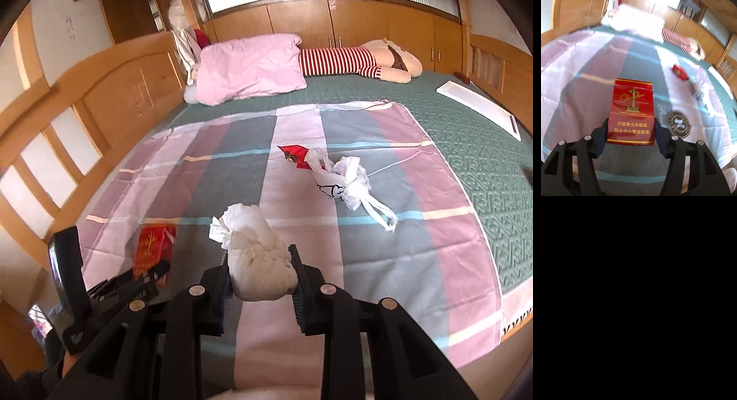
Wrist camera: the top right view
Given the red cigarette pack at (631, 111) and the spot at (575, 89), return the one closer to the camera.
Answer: the red cigarette pack at (631, 111)
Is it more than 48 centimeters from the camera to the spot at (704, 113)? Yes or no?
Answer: no
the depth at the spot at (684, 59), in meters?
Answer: 0.618 meters
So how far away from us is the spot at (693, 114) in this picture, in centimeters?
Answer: 25.9 centimeters
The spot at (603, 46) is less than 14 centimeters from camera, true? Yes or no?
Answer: no
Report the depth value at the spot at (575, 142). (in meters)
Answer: 0.065 meters
